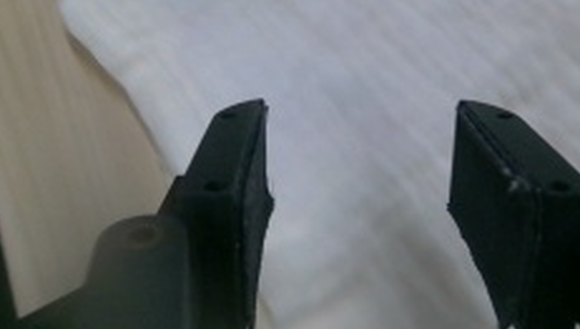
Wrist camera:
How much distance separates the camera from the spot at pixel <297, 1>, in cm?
Depth: 18.4 cm.
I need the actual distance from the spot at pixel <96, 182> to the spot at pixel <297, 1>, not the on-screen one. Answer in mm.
My estimate is 88 mm.
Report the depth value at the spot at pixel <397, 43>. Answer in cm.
Looks like 17.1 cm.
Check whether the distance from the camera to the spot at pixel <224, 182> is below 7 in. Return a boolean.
True
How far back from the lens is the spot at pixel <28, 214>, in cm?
Close to 16.7 cm.
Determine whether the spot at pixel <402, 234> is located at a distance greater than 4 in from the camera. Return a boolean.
True
